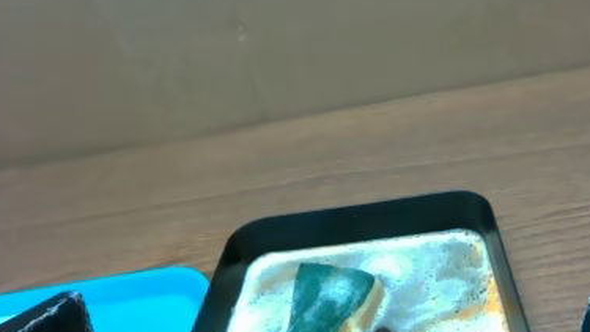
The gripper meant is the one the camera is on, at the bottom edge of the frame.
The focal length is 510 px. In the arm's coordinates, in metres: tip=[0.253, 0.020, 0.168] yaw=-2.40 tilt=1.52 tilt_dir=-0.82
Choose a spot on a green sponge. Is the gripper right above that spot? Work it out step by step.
Green sponge: at (307, 326)
Going straight down, the gripper lands: below the image
Offset right in the image ≈ -0.048 m
Offset up in the image ≈ 0.137 m
Image right, in the arm's axes = (cos(yaw), sin(yaw)) = (cos(-2.40), sin(-2.40)) = (-0.737, -0.675)
Image up, in the arm's axes = (-sin(yaw), cos(yaw)) = (0.675, -0.737)
Move = offset right × image right + offset up × image up = -0.048 × (-0.737, -0.675) + 0.137 × (0.675, -0.737) = (0.128, -0.069) m
New position = tip + move = (0.253, 0.020) + (0.128, -0.069) = (0.381, -0.049) m
Length of the move = √(0.128² + (-0.069)²) = 0.145 m
Lined up (within 0.02 m)? 0.145 ≥ 0.02, so no
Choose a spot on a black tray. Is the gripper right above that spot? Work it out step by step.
Black tray: at (361, 217)
Going straight down, the gripper lands: below the image
Offset right in the image ≈ -0.015 m
Offset up in the image ≈ 0.234 m
Image right, in the arm's axes = (cos(yaw), sin(yaw)) = (cos(-2.40), sin(-2.40)) = (-0.737, -0.675)
Image up, in the arm's axes = (-sin(yaw), cos(yaw)) = (0.675, -0.737)
Move = offset right × image right + offset up × image up = -0.015 × (-0.737, -0.675) + 0.234 × (0.675, -0.737) = (0.169, -0.162) m
New position = tip + move = (0.253, 0.020) + (0.169, -0.162) = (0.422, -0.142) m
Length of the move = √(0.169² + (-0.162)²) = 0.234 m
Lined up (within 0.02 m)? 0.234 ≥ 0.02, so no
